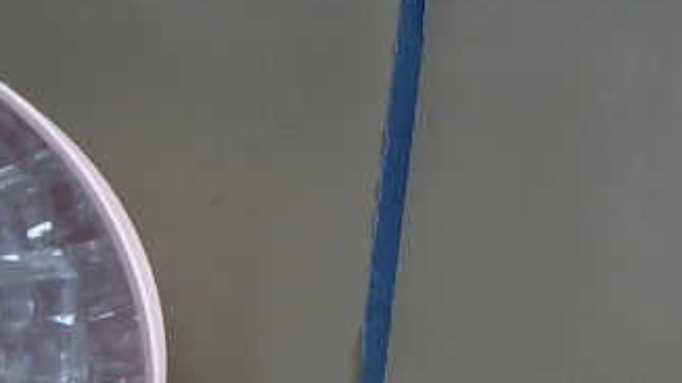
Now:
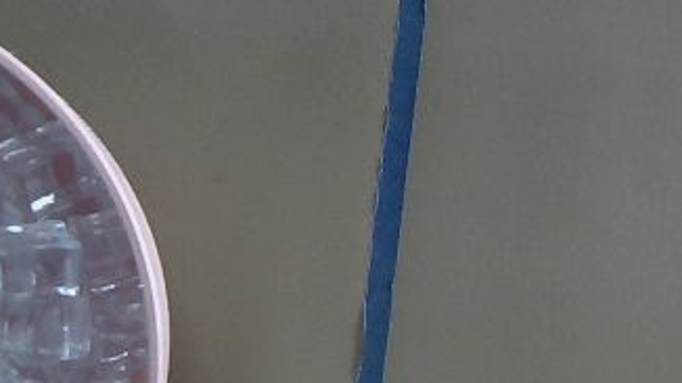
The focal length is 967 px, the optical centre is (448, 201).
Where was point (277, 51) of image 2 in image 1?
[275, 73]
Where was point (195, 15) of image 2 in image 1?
[193, 38]
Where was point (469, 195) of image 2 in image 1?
[468, 218]
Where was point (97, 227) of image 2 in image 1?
[94, 253]
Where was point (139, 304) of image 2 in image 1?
[135, 332]
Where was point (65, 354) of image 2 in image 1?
[63, 382]
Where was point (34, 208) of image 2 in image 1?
[31, 235]
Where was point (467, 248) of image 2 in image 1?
[466, 270]
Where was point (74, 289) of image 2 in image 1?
[71, 318]
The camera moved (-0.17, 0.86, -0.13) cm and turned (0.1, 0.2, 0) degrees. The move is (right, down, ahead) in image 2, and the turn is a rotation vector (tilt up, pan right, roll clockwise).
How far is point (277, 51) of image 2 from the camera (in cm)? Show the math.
Match in image 1: (275, 73)
Lens distortion: small
Without the rotation = (275, 73) rotated by (-0.1, -0.2, 0) degrees = (272, 75)
Shift in y = 75 - 51 = 24 px
Pixels from centre = 75 - 201 = -126 px
Depth = (focal length * move down - pixels from centre * move ahead) / shift = (967 * 0.86 - (-126) * (-0.13)) / 24 = (831.62 - 16.38) / 24 = 815.24 / 24 = 34.0 cm
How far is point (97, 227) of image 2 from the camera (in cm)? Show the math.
Match in image 1: (94, 253)
Lens distortion: small
Without the rotation = (94, 253) rotated by (-0.1, -0.2, 0) degrees = (90, 255)
Shift in y = 255 - 227 = 28 px
Pixels from centre = 255 - 201 = 54 px
Depth = (focal length * move down - pixels from centre * move ahead) / shift = (967 * 0.86 - 54 * (-0.13)) / 28 = (831.62 - (-7.02)) / 28 = 838.64 / 28 = 30.0 cm
